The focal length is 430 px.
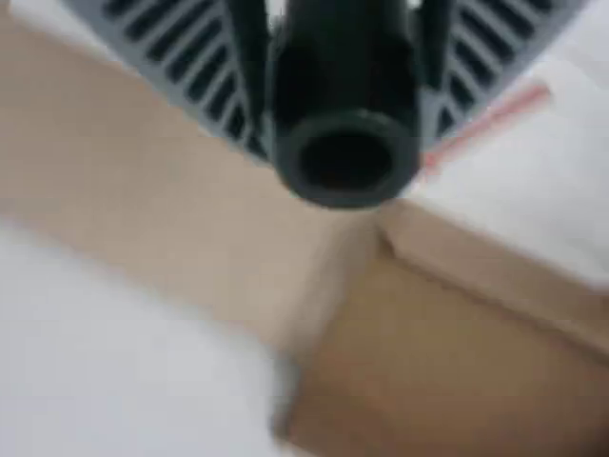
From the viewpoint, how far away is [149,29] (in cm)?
6.1

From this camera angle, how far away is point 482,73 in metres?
0.07

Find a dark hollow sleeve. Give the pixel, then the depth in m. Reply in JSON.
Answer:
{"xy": [347, 157], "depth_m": 0.085}

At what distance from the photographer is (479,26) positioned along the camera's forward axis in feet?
0.21
